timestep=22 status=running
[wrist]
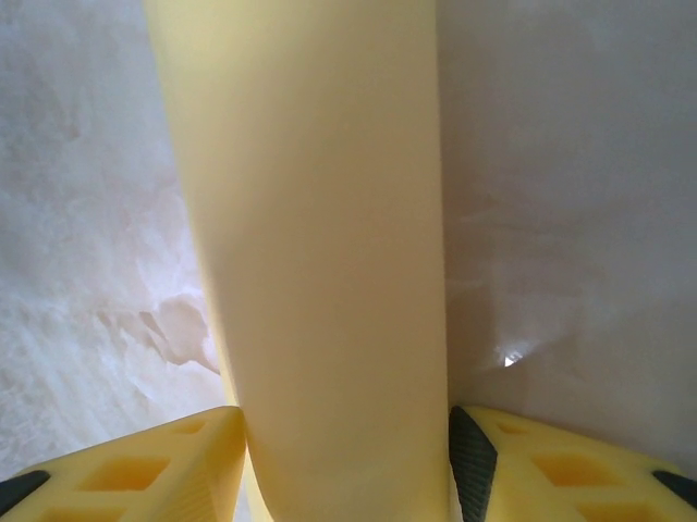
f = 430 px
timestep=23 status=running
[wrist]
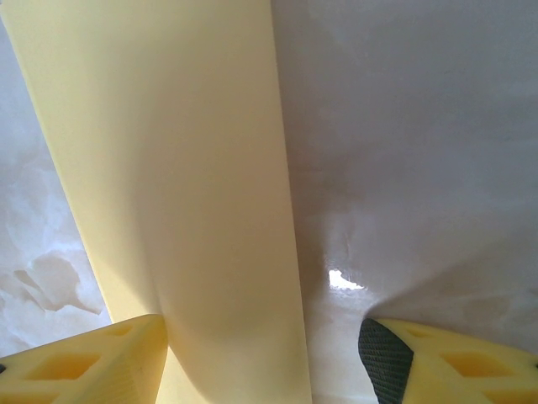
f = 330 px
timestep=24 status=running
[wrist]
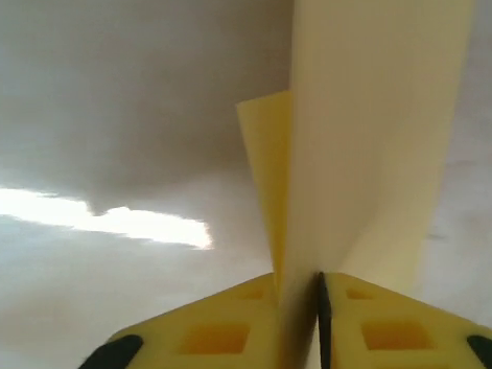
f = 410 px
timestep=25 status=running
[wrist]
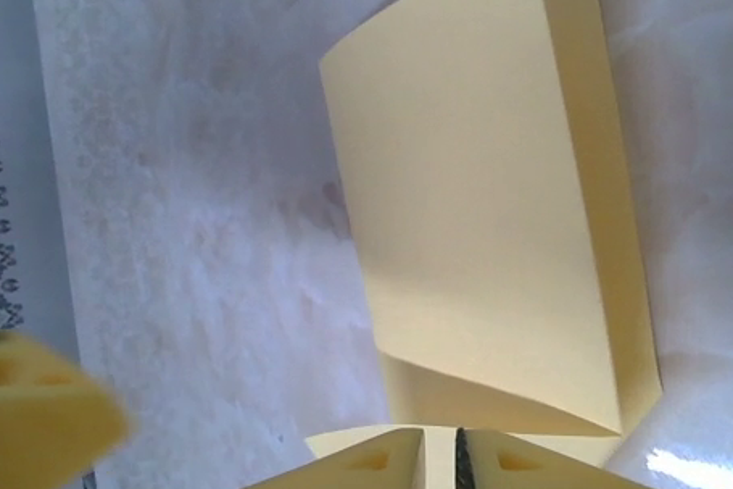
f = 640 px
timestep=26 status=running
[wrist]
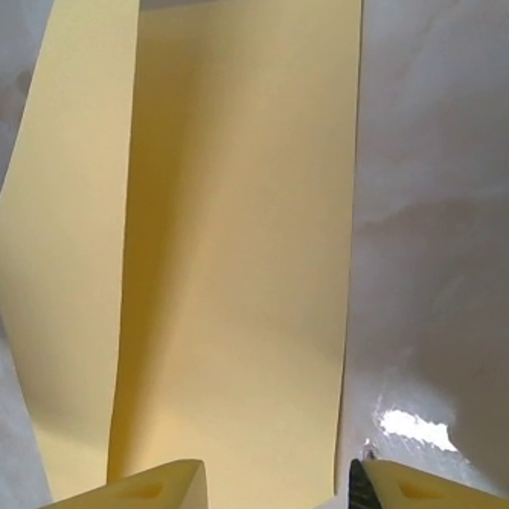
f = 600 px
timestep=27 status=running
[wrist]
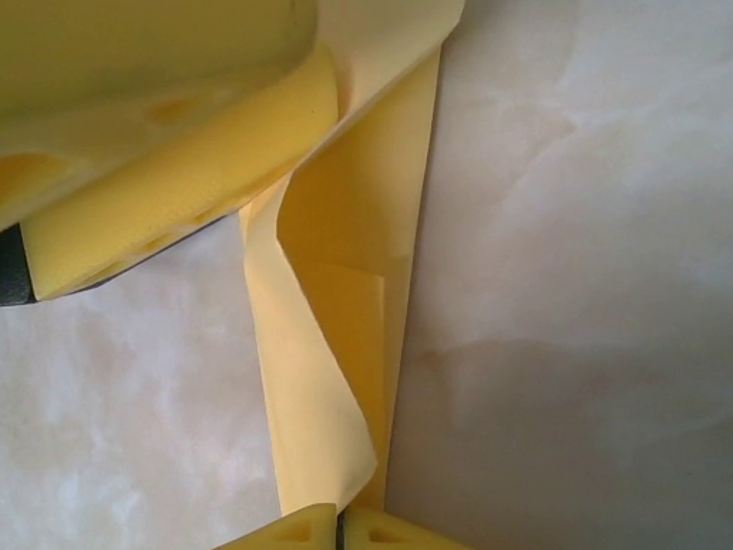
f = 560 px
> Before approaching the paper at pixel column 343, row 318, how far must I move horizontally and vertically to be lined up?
Left 0.000 metres, up 0.034 metres.
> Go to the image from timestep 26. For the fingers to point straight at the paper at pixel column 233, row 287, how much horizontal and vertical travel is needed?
Left 0.010 metres, up 0.012 metres.
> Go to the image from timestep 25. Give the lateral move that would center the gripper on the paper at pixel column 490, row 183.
Right 0.010 metres.
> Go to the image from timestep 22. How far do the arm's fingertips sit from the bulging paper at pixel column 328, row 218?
Approx. 0.048 metres.
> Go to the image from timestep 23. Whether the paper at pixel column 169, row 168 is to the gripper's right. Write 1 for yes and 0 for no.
0
